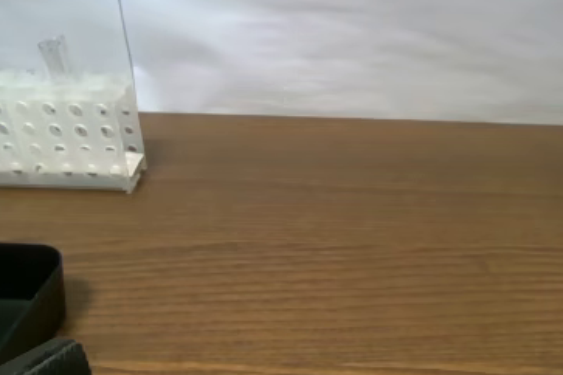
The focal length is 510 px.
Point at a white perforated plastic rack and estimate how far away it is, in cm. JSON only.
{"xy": [14, 129], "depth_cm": 43.1}
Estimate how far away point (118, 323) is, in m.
0.330
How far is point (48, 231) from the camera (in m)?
0.411
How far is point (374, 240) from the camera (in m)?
0.418
